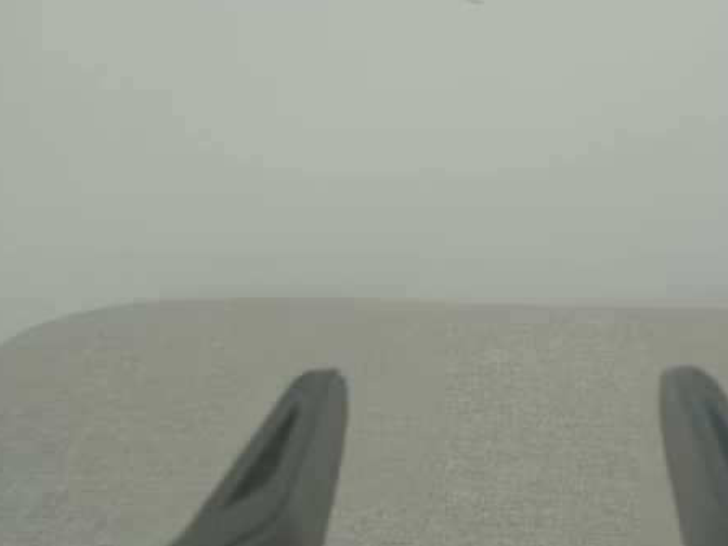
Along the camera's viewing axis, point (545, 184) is 622 millimetres out.
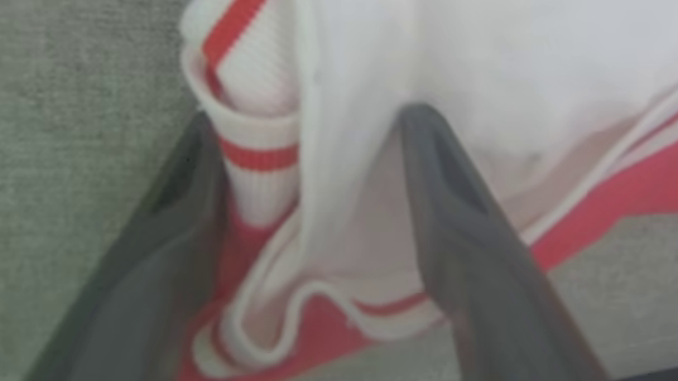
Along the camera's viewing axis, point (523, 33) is 108 millimetres out.
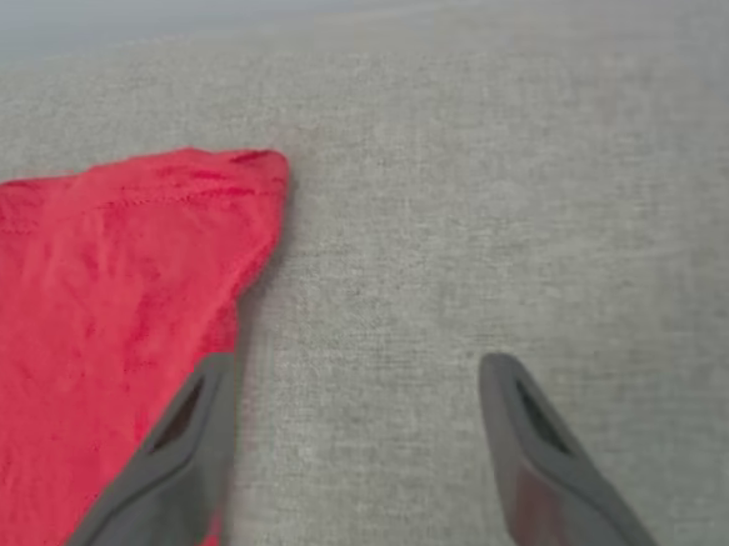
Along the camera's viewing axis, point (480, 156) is 213 millimetres out.
